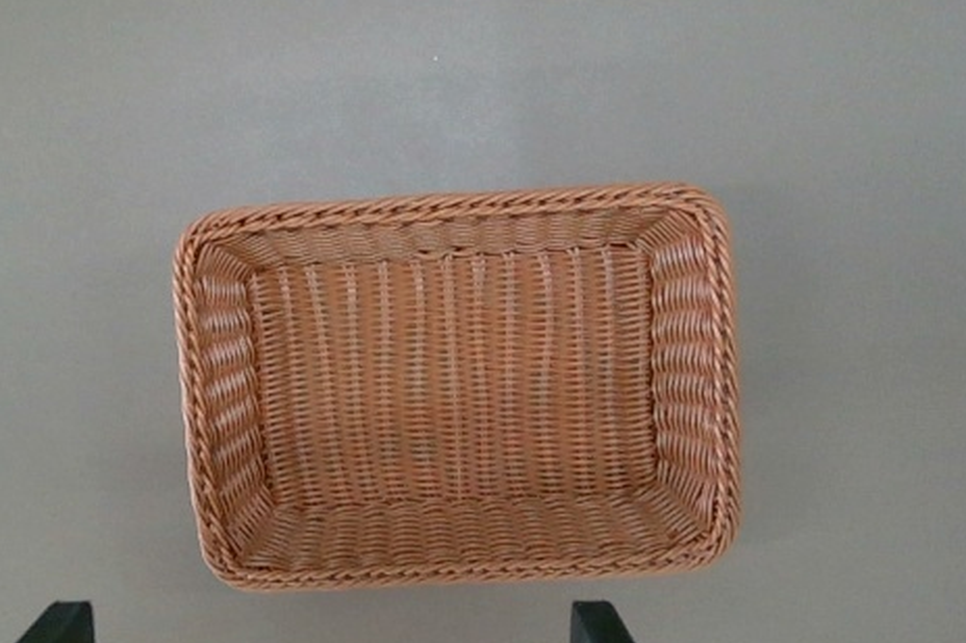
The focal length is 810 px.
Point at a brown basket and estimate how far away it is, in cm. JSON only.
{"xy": [446, 388], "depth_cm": 55.6}
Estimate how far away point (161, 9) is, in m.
0.545
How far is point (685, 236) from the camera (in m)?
0.498
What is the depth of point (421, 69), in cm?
54.3
